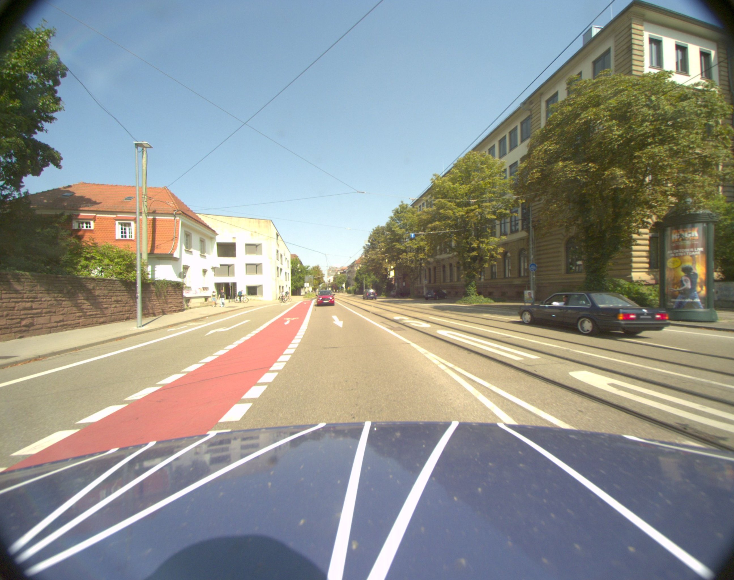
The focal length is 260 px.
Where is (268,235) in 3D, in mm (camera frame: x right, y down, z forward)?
(-16880, -9612, 43298)

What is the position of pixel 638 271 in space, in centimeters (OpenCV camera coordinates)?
(1769, -143, 1691)

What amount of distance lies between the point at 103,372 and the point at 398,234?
1431 inches

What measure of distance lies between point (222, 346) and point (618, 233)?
18.0 meters

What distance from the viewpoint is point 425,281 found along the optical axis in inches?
1736

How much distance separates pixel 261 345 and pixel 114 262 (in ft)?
40.0

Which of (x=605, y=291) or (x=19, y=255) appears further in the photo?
(x=605, y=291)

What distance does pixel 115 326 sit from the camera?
13028 millimetres

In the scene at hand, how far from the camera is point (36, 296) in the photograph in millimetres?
9758

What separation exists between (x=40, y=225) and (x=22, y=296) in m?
4.89

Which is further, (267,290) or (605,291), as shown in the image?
(267,290)

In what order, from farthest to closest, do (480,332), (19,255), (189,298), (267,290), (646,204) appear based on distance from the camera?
(267,290) → (189,298) → (646,204) → (19,255) → (480,332)

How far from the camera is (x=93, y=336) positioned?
10408 millimetres

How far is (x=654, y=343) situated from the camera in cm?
729

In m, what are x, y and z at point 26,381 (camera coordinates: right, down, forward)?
(-7.54, 1.94, 5.69)

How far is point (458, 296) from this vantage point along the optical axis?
3788cm

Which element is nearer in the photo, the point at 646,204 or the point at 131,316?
the point at 646,204

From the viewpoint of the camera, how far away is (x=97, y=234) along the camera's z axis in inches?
772

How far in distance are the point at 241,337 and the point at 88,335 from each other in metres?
6.88

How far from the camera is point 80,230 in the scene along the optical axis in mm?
19521

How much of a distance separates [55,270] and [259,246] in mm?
33291

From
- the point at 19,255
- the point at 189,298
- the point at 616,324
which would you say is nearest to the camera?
the point at 616,324

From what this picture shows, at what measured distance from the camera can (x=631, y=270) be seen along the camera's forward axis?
667 inches
